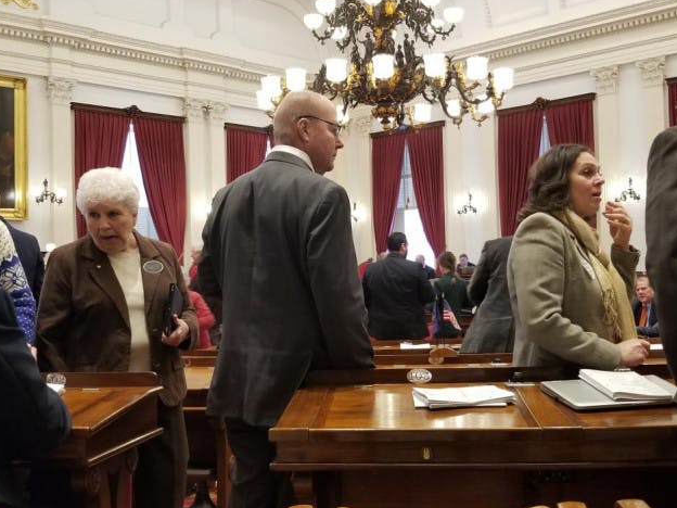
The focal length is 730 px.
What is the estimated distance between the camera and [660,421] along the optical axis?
1.67 metres

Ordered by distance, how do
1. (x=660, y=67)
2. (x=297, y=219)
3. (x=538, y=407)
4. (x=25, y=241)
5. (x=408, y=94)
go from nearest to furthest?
(x=538, y=407)
(x=297, y=219)
(x=25, y=241)
(x=408, y=94)
(x=660, y=67)

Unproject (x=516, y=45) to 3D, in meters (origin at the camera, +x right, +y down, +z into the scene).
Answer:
(3.01, -3.53, 12.18)

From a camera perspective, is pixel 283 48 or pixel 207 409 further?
pixel 283 48

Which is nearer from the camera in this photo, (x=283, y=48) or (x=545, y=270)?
(x=545, y=270)

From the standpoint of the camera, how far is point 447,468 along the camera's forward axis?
5.40ft

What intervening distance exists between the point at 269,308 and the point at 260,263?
0.47ft

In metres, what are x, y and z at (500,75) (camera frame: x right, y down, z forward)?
(1.50, -1.65, 6.69)

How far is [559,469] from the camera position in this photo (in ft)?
5.46

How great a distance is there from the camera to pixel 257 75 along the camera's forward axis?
1375cm

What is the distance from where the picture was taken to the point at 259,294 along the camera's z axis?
2.21m

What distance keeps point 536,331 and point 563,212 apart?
48cm

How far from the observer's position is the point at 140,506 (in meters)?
2.68

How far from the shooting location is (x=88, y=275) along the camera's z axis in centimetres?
270

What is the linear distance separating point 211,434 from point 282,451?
218 centimetres

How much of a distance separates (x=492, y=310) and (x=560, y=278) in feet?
5.78

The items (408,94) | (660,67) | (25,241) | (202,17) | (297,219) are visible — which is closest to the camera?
(297,219)

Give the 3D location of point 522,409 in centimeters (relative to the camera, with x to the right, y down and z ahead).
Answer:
(47, 40, 185)

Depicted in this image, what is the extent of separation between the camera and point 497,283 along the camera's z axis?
4061mm

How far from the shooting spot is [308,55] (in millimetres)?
14852

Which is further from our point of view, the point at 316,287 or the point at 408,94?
the point at 408,94

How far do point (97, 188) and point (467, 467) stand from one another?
1727mm

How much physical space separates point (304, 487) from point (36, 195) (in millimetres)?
10804
